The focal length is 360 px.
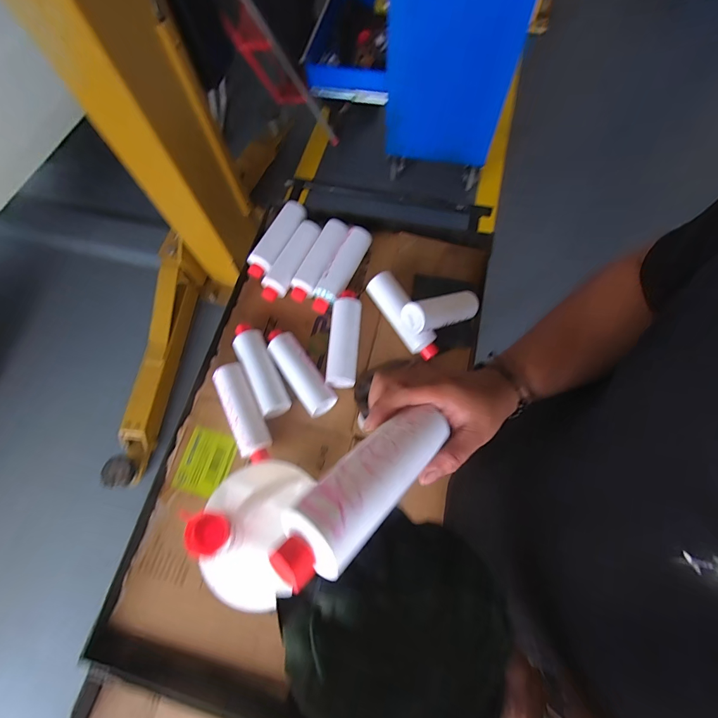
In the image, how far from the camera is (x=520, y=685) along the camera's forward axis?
0.240m

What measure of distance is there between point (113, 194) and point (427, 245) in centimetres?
204.1

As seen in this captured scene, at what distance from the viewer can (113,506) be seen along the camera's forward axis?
1617 millimetres

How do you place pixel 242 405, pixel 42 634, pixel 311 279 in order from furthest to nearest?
pixel 42 634, pixel 311 279, pixel 242 405

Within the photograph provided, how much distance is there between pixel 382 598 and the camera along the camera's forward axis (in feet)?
0.879

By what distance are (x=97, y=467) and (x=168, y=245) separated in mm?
1109

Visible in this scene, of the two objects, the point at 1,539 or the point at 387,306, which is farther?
the point at 1,539

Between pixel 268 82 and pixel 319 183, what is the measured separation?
1341 mm

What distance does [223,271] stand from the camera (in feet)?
5.109

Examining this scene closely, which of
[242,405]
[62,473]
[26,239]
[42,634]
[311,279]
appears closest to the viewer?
[242,405]

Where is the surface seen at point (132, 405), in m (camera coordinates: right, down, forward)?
(-0.893, 0.183, 1.398)

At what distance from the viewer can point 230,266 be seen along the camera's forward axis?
1.524m

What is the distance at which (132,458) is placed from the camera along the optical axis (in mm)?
1367

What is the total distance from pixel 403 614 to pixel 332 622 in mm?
52

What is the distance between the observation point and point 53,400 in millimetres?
1733

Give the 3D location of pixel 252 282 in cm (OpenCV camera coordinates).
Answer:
(-20.7, -15.0, 69.1)

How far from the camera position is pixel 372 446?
0.875ft

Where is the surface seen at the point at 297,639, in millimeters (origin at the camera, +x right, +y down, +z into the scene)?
(-45, 206, 262)

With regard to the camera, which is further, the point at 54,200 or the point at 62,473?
the point at 54,200

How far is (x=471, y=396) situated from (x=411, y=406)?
2.18 inches

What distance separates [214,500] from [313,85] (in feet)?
5.768

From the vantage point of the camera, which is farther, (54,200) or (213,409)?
(54,200)

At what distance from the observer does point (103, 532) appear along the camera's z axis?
1.587m
